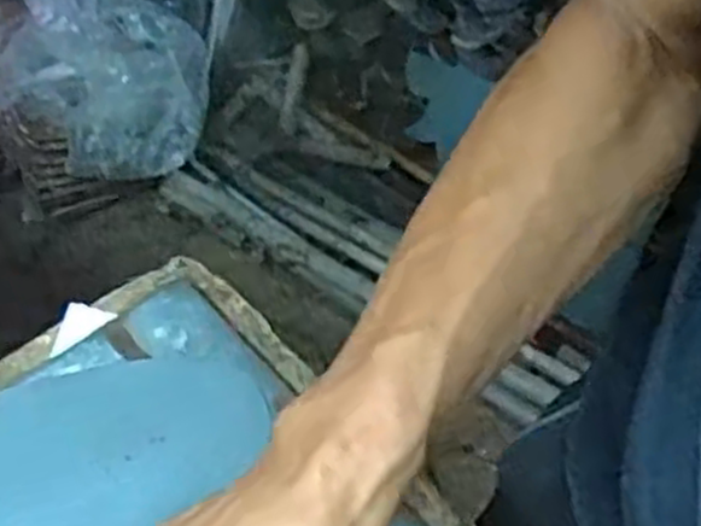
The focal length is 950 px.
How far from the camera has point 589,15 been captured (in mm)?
377

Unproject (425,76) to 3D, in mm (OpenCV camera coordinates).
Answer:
(134, -340, 1765)

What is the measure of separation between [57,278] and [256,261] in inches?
15.04

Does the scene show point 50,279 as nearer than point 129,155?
No

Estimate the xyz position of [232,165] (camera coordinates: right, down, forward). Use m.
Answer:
(-0.228, -0.187, 1.826)

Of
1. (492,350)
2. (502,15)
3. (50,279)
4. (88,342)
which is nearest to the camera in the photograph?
(492,350)

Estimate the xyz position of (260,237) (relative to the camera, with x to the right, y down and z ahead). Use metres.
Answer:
(-0.169, -0.048, 1.761)

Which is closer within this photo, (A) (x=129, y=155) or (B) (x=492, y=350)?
(B) (x=492, y=350)

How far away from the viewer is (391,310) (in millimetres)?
359

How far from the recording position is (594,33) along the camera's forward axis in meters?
0.373

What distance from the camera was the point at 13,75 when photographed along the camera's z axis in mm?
1645

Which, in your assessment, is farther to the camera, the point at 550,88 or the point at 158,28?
the point at 158,28

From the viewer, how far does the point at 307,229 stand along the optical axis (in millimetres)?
1767

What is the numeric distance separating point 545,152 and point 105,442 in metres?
0.227

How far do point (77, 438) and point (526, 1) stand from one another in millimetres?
1319

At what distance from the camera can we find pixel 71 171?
1.618 m

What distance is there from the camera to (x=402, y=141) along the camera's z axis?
1.807 metres

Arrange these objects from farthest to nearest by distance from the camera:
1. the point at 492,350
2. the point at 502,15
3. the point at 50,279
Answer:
the point at 50,279 → the point at 502,15 → the point at 492,350

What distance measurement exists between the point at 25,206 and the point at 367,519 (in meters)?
1.503

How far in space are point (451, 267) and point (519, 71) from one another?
9.6 centimetres

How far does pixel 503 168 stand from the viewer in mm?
376

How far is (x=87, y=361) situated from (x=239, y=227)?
4.373ft

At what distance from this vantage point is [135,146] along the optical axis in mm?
1609
